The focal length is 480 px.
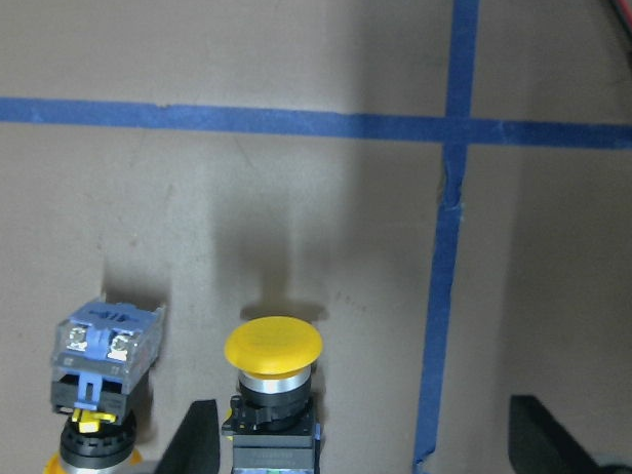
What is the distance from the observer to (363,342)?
212 millimetres

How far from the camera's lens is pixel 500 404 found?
0.216 m

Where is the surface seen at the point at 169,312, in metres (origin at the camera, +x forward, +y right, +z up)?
(0.211, -0.065, -0.033)

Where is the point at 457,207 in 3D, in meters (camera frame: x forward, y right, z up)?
(0.198, 0.059, 0.012)

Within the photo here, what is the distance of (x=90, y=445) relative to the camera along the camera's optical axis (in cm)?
18.9

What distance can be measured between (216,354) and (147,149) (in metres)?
0.094

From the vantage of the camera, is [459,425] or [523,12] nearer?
[523,12]

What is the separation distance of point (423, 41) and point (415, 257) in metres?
0.087

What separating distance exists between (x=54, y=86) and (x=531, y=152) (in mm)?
194

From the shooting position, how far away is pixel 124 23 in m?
0.186

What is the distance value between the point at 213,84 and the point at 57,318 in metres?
0.124

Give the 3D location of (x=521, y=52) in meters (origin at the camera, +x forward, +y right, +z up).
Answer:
(0.184, 0.080, 0.072)

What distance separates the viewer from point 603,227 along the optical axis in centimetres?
19.8

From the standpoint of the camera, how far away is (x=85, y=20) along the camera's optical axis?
18.6 centimetres

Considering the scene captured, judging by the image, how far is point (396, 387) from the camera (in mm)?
216

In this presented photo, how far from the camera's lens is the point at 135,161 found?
0.197m

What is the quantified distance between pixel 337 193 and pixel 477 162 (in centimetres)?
5.9

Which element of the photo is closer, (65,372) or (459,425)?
(65,372)

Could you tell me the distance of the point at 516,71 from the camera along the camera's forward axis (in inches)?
7.32

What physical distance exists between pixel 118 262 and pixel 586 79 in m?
0.206

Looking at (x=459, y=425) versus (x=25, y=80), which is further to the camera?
(x=459, y=425)
